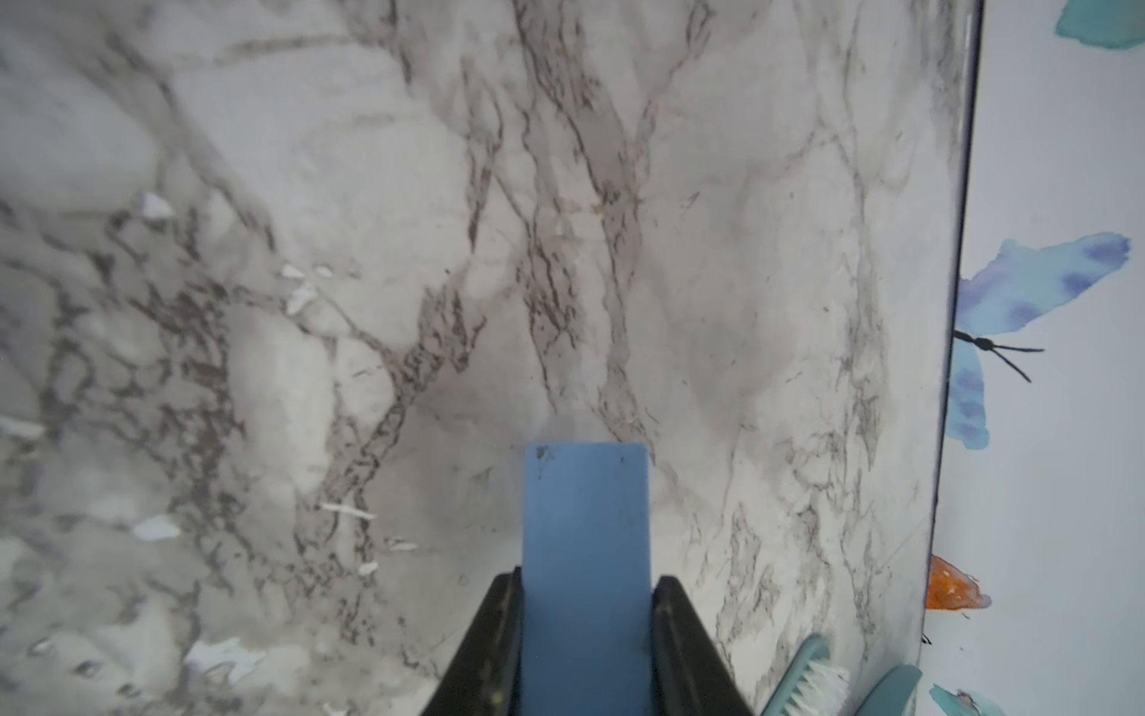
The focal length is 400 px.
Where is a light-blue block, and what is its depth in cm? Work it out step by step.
Pixel: (590, 664)
Opposite edges: (522, 579), (650, 579)
Size in pixels = 650 - 522 = 128 px
Actual size ≈ 2.5 cm
Depth = focal length · actual size / size in pixels = 400 · 2.5 / 128 = 7.8 cm
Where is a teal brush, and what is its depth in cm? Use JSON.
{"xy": [813, 684], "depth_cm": 20.6}
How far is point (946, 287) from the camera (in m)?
0.226
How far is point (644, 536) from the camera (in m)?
0.080
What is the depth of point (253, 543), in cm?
8.3
